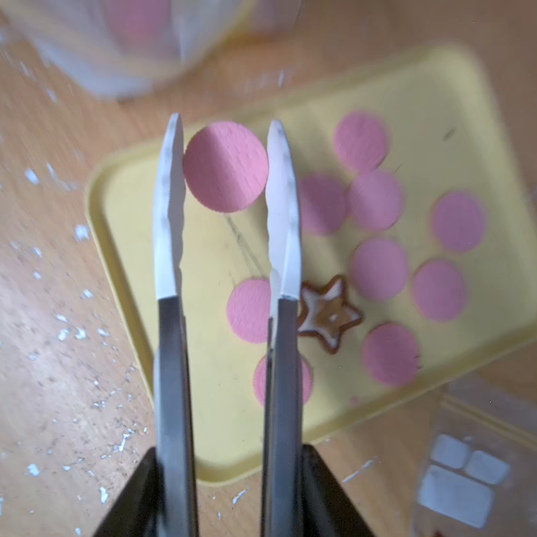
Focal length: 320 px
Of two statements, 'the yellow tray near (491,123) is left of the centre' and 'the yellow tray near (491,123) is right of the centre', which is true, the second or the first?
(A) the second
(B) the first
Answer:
(A)
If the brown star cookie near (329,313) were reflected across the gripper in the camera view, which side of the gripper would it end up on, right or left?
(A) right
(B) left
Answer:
(B)
